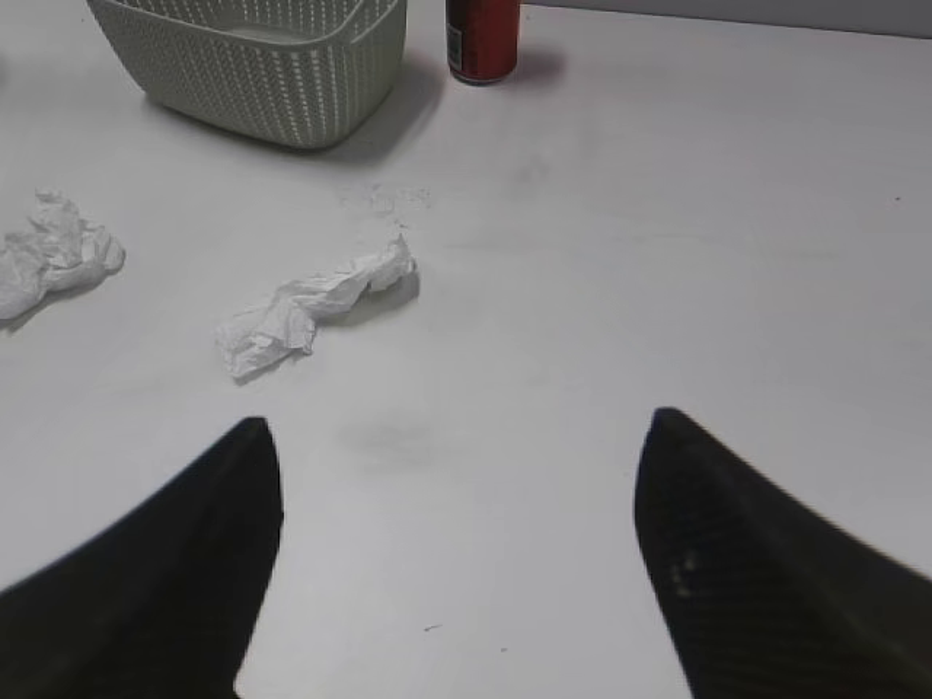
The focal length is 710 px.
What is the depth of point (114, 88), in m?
0.56
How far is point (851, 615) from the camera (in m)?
0.07
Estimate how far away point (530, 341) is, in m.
0.40
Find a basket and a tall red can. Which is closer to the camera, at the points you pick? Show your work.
Basket: pixel (293, 73), depth ≈ 44.1 cm
Tall red can: pixel (481, 25), depth ≈ 51.7 cm
Compare the depths: 44.1 < 51.7
Answer: basket
